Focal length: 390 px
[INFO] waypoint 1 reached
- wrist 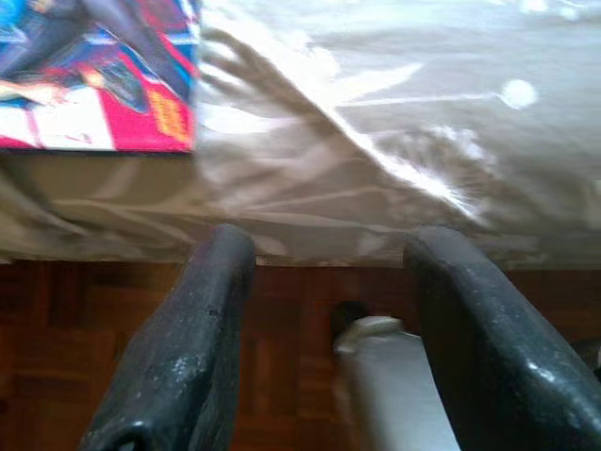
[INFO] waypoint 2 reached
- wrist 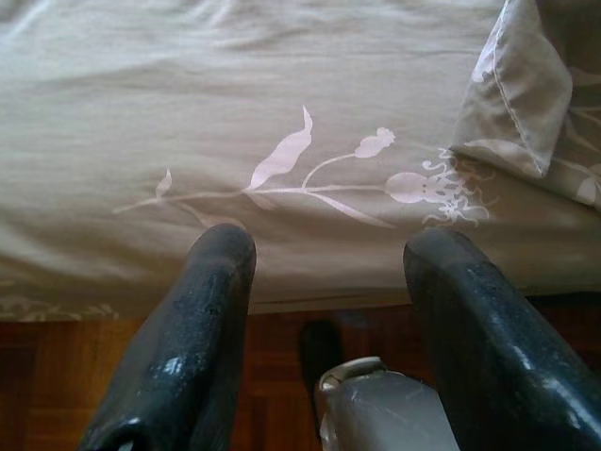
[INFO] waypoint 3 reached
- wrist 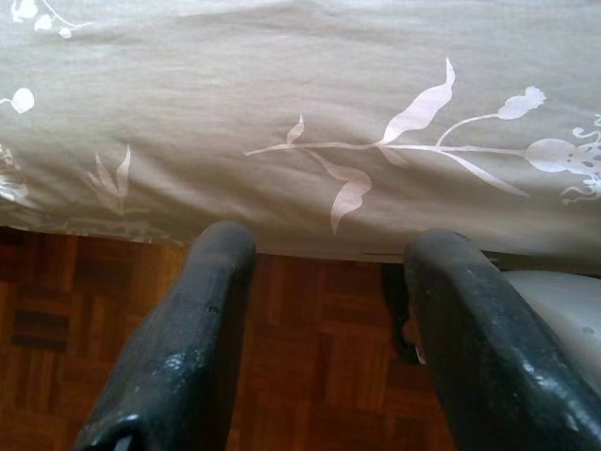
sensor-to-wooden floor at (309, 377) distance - 763 millimeters
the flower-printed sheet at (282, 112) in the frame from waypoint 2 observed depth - 277 millimeters
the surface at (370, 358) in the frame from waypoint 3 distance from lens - 741 millimeters
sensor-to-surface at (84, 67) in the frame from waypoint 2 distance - 281 millimeters
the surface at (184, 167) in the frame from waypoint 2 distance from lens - 270 millimeters
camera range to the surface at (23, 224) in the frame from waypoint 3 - 357 millimeters
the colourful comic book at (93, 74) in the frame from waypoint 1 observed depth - 228 millimeters
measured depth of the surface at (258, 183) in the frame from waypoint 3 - 283 millimeters
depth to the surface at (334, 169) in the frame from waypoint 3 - 272 millimeters
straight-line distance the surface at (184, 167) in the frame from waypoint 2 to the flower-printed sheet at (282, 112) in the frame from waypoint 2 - 80 millimeters
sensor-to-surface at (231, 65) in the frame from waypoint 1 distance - 237 millimeters
